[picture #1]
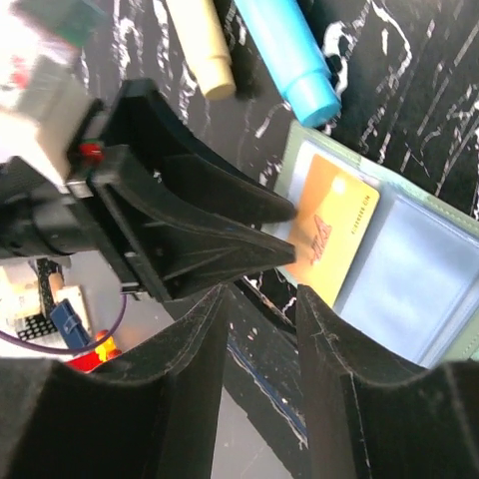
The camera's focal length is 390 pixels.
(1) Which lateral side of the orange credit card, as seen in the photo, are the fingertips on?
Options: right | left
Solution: left
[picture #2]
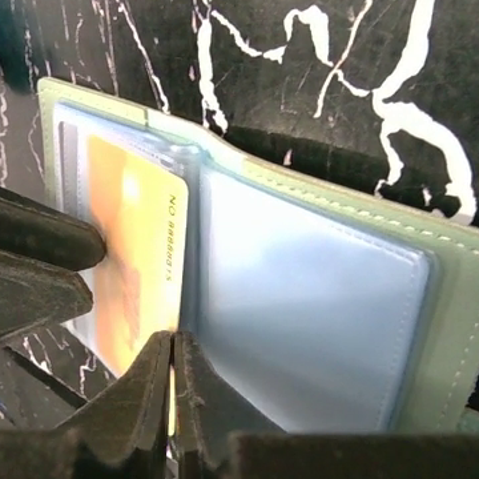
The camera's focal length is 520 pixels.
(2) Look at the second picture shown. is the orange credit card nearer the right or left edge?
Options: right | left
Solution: left
